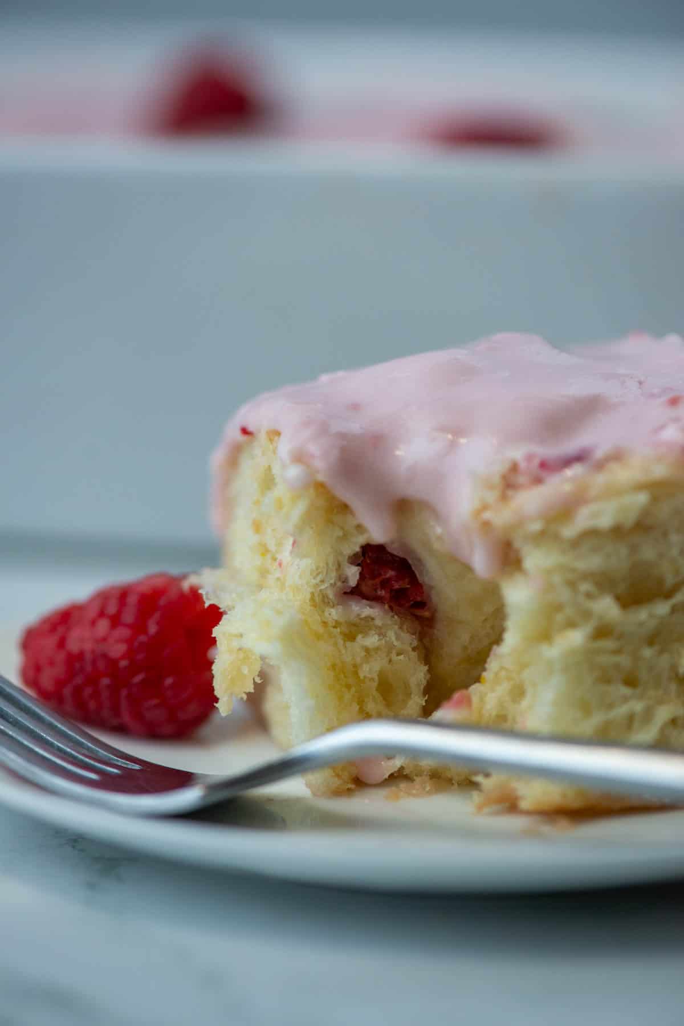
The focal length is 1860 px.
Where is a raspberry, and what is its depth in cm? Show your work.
Position in the image: (126, 658)
Opposite edges: (21, 664), (208, 651)
Apparent size = sqrt((208 - 21)^2 + (664 - 651)^2) = 187 px
True size: about 2.4 cm
Depth = focal length * true size / apparent size = 1860 * 2.4 / 187 = 23.9 cm
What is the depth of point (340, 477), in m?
0.211
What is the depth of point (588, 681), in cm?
20.4
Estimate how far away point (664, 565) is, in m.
0.204
